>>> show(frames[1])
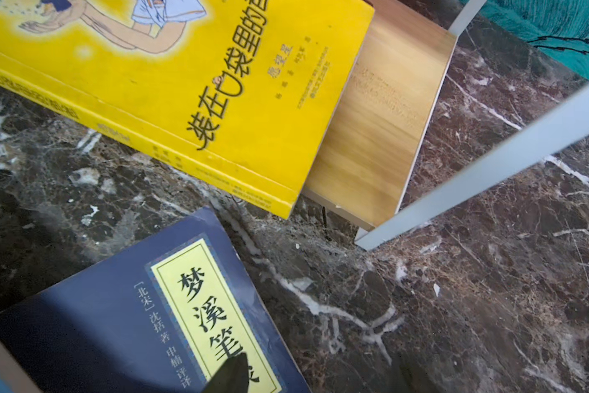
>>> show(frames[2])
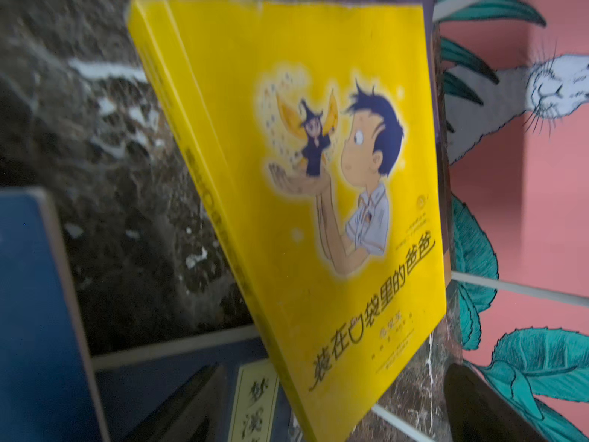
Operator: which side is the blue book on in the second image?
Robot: left
